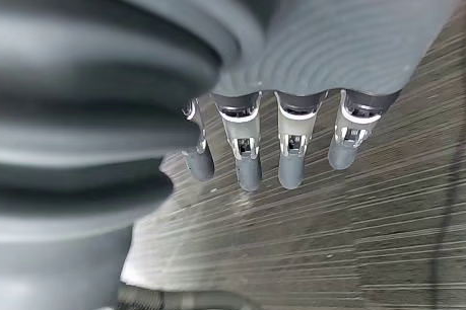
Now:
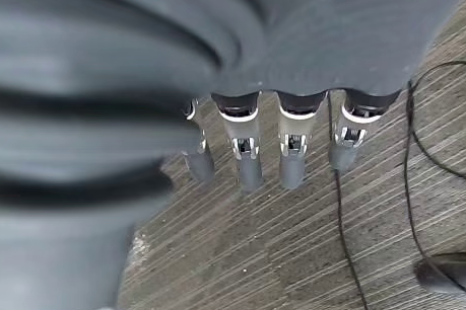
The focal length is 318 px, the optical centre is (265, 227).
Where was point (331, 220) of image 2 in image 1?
[429, 242]
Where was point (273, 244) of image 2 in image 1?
[363, 243]
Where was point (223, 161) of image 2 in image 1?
hidden
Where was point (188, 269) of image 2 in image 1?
[280, 236]
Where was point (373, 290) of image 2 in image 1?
out of view
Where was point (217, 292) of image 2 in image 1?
[301, 264]
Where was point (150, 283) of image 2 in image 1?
[247, 234]
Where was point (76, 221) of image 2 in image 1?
on the gripper
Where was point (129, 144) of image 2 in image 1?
on the gripper
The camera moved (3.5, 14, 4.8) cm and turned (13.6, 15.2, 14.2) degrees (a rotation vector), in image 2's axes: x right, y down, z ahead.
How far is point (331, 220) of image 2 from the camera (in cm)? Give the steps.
Same point in image 1: (429, 242)
Lens distortion: small
Without the rotation = (429, 242) rotated by (-13.6, -15.2, -14.2) degrees = (344, 286)
Disparity in y = 286 − 220 = 66 px
Pixels from centre = 286 − 227 = 59 px
Depth = (focal length × move down − pixels from centre × move ahead) / disparity = (318 × 14 − 59 × 4.8) / 66 = (4452 − 283.2) / 66 = 4168.8 / 66 = 63.2 cm
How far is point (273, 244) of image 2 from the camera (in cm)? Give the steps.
Same point in image 1: (363, 243)
Lens distortion: small
Without the rotation = (363, 243) rotated by (-13.6, -15.2, -14.2) degrees = (288, 304)
Disparity in y = 304 − 244 = 60 px
Pixels from centre = 304 − 227 = 77 px
Depth = (focal length × move down − pixels from centre × move ahead) / disparity = (318 × 14 − 77 × 4.8) / 60 = (4452 − 369.6) / 60 = 4082.4 / 60 = 68.0 cm
